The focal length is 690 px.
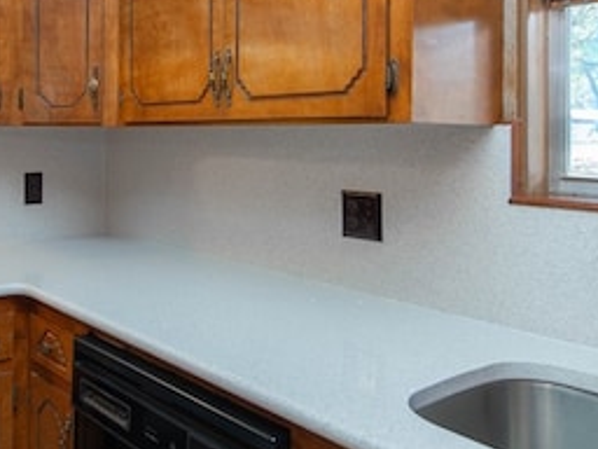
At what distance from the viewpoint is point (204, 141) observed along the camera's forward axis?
7.21 ft

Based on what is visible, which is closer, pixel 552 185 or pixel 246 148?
pixel 552 185

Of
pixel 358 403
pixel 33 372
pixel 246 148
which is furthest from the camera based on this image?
pixel 246 148

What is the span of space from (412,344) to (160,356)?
48cm

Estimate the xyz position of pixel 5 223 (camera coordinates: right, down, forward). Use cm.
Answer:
(-102, 0, 230)

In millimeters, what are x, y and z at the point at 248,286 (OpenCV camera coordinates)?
(-140, 153, 1835)

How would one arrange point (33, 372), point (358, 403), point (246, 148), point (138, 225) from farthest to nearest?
point (138, 225), point (246, 148), point (33, 372), point (358, 403)

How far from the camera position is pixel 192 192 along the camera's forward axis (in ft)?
7.39

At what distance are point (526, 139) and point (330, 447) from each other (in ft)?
2.57

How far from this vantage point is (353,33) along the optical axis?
1384mm

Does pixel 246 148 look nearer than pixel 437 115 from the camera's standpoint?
No

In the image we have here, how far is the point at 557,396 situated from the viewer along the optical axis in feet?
4.44

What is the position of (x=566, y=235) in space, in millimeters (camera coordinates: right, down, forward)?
(492, 8, 1476)

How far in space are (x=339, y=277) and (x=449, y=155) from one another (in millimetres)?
440

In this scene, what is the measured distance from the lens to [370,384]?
1213 mm

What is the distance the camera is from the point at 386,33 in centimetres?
134

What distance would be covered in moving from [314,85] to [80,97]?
2.84ft

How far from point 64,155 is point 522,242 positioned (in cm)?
160

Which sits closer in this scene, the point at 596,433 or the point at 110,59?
the point at 596,433

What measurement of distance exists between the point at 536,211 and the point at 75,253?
135cm

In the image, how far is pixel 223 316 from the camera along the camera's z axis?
60.5 inches

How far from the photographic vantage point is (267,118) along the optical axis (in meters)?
1.58

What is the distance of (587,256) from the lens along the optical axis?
1456mm
